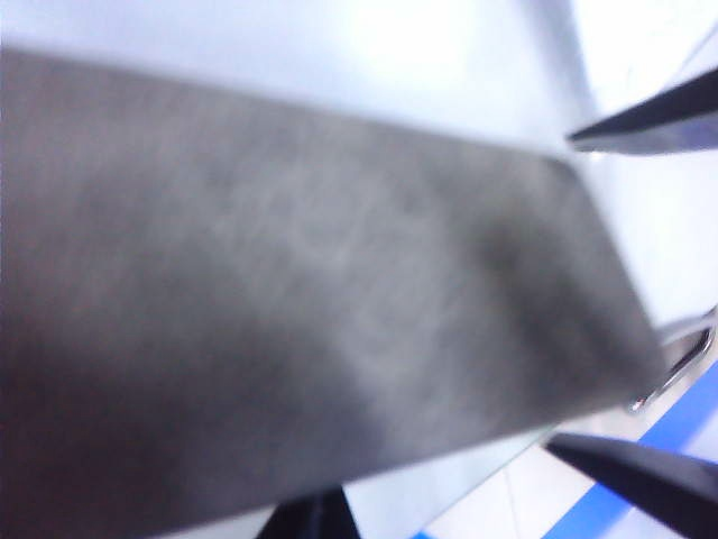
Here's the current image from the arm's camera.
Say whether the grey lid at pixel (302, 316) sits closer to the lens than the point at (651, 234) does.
yes
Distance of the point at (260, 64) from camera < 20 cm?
yes
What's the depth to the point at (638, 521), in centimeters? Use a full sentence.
The depth of the point at (638, 521) is 23.0 cm.
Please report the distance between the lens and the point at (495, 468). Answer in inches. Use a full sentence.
The distance between the lens and the point at (495, 468) is 7.0 in.
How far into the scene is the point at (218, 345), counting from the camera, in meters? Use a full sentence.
From where the picture was taken, the point at (218, 345) is about 0.114 m away.
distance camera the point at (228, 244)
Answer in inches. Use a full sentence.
The distance from the camera to the point at (228, 244) is 4.5 in.
